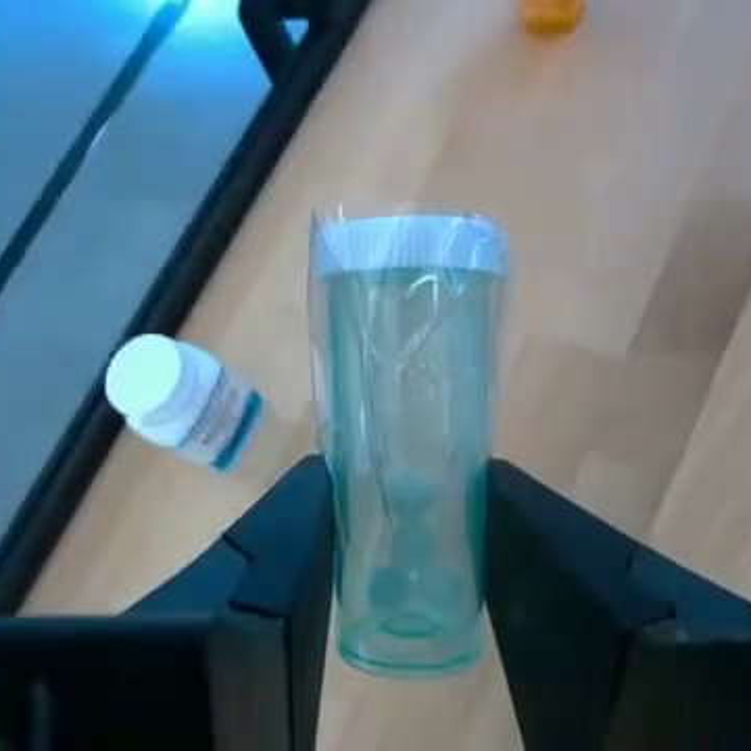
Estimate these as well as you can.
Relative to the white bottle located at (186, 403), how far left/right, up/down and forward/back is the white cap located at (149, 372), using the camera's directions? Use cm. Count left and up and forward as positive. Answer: [1.5, 1.4, -0.6]
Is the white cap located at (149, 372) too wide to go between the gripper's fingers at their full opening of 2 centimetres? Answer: Yep.
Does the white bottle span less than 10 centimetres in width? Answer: Yep.
